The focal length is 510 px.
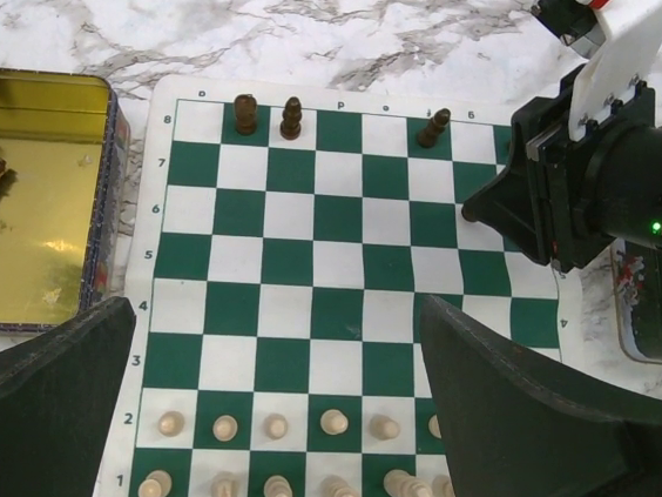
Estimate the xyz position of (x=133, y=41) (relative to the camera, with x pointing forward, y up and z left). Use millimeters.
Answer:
(404, 170, 163)

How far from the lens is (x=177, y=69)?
0.402 meters

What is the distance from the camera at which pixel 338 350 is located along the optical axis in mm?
357

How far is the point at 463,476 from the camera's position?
115mm

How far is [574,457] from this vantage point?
7.0 centimetres

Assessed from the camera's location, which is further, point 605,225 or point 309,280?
point 309,280

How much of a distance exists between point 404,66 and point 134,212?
0.834 feet

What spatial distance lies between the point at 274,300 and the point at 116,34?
0.256 metres

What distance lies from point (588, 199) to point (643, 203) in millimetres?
26

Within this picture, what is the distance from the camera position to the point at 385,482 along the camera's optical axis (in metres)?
0.335

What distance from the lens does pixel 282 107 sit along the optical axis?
0.406 meters

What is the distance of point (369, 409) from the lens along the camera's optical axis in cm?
34.9

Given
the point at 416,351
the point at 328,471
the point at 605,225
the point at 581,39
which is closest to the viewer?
the point at 581,39

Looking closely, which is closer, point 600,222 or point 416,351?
point 600,222

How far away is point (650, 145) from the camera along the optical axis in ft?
0.799

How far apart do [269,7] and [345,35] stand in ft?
0.232

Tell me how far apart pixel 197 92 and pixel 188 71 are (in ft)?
0.071

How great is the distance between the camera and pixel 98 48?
1.303ft

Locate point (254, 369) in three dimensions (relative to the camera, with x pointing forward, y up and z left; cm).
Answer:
(34.4, -8.2, 5.3)

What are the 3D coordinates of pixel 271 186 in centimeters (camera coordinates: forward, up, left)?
(38.5, 4.7, 4.6)

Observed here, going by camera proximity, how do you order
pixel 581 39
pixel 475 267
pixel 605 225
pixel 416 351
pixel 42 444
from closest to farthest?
pixel 42 444 < pixel 581 39 < pixel 605 225 < pixel 416 351 < pixel 475 267

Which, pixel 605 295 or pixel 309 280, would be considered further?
pixel 605 295

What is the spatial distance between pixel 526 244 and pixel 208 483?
0.252 metres
